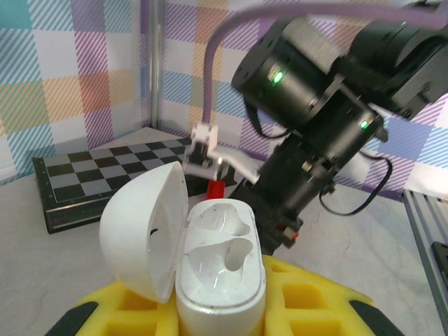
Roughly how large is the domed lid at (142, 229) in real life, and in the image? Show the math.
Physical size ~ 2.7 cm
Edge pixels: (137, 292), (148, 172)
Size in pixels = sqrt((148 - 137)**2 + (292 - 172)**2) = 121 px
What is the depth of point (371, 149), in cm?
67.3
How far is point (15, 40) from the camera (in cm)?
47.0
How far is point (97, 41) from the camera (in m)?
0.624
